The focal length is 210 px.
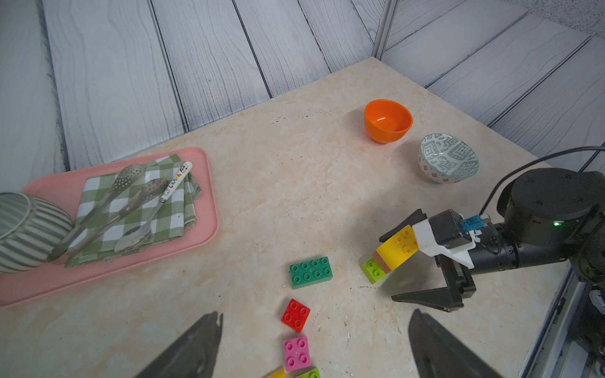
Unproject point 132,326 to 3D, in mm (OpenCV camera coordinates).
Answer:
(-240, 159, 284)

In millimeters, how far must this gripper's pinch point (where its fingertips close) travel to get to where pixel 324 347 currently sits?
242

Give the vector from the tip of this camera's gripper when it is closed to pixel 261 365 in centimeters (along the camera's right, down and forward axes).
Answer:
(-6.4, 15.1, 18.0)

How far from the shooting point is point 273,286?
326 mm

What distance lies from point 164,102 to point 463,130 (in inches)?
27.89

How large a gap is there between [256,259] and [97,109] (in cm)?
38.0

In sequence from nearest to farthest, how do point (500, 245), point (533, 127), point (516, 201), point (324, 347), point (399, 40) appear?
point (516, 201) → point (500, 245) → point (324, 347) → point (533, 127) → point (399, 40)

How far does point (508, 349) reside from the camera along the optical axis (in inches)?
12.25

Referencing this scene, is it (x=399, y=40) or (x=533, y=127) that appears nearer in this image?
(x=533, y=127)

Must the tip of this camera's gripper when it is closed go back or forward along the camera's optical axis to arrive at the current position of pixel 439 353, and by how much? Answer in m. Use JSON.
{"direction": "back", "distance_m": 0.024}

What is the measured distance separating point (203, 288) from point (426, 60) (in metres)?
0.81

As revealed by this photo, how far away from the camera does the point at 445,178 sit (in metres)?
0.42

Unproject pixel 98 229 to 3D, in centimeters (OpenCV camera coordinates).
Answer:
(-32.6, 4.1, 32.5)

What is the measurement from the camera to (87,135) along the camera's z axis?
0.38 m

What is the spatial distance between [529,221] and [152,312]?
0.46 m

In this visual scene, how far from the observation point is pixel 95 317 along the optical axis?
286 mm

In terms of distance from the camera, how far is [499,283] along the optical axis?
0.36 metres

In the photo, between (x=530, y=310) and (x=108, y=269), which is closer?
(x=108, y=269)

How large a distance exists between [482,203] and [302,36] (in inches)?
22.22

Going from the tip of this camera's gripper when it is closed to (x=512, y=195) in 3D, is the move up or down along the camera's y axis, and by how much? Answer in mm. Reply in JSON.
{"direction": "up", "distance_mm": 56}

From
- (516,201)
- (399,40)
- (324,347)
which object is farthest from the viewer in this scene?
(399,40)

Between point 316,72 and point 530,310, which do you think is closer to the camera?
point 530,310

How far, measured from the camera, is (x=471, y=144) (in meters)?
0.53

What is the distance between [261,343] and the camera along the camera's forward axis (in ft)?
0.94

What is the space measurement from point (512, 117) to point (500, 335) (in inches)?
20.93

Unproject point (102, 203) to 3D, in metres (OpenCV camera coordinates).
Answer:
(-0.339, 0.004, 0.344)

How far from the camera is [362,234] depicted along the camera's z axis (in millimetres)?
382
